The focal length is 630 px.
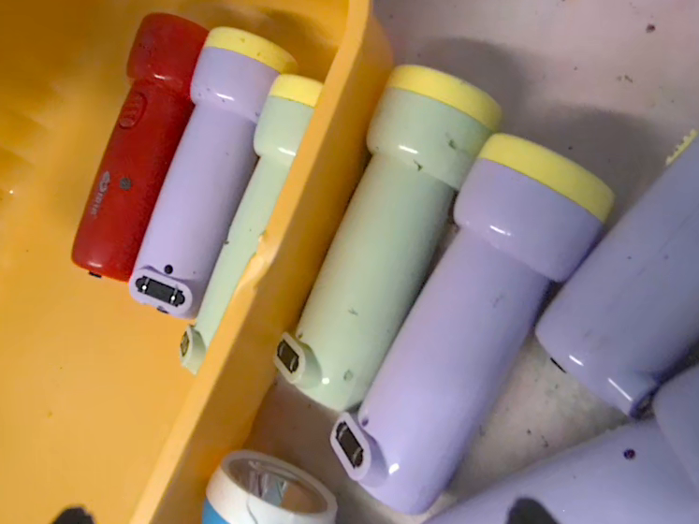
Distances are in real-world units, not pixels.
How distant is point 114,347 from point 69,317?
3.9 cm

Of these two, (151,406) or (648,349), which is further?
(151,406)

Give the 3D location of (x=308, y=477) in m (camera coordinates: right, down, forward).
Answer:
(-0.018, 0.076, 0.259)

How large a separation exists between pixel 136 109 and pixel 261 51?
0.225 ft

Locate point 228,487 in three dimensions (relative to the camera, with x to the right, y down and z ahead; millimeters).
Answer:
(-43, 71, 226)

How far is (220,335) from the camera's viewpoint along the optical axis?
0.685 feet

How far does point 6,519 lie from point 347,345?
220 millimetres

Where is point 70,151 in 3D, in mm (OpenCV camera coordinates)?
(-169, -62, 361)

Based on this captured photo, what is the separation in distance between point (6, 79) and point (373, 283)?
255 millimetres

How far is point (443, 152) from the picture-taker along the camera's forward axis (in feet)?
0.75

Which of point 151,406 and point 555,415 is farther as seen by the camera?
point 151,406

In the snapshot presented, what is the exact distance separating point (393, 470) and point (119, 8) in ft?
0.96

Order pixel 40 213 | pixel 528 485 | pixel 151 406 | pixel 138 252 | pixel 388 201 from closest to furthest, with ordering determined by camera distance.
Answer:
1. pixel 528 485
2. pixel 388 201
3. pixel 138 252
4. pixel 151 406
5. pixel 40 213

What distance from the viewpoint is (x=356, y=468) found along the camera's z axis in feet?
0.73

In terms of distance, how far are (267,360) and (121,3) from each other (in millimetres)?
236

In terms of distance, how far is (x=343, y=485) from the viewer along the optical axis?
261 mm

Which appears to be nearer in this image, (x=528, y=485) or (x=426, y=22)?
(x=528, y=485)

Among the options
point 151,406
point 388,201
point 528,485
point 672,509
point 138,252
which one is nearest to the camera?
point 672,509

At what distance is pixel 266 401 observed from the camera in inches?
10.99

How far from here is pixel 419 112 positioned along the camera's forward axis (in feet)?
0.75

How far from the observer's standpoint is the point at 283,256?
21.8cm

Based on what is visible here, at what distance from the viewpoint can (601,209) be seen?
8.35 inches

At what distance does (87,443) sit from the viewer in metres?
0.32
